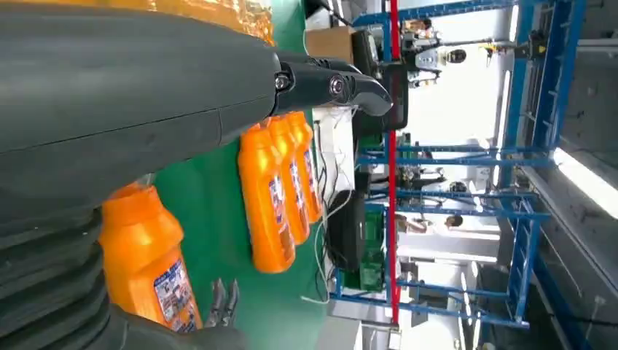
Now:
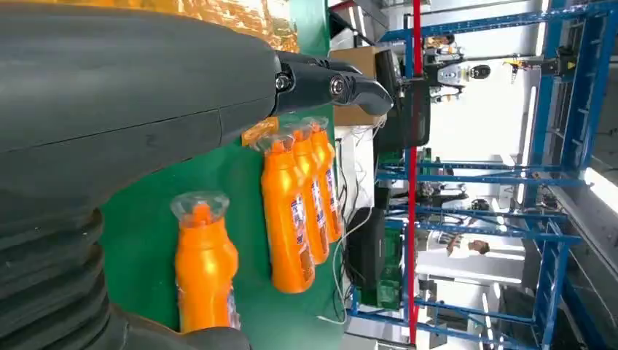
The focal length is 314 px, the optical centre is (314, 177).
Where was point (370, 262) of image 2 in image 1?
[351, 243]
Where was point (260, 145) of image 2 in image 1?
hidden
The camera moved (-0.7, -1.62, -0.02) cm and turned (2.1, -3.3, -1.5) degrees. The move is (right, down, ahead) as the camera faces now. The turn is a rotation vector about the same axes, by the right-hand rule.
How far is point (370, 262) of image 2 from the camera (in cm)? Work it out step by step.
Match in image 1: (351, 243)
Lens distortion: small
Corrected for the turn = (351, 243) rotated by (-2.1, 3.3, 1.5) degrees = (368, 257)
Parallax in y = 257 - 262 = -5 px, too small to triangulate
Estimated depth ≈ 106.3 cm
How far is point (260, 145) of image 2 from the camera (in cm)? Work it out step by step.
Match in image 1: hidden, so can't triangulate
Estimated depth ≈ 51.9 cm
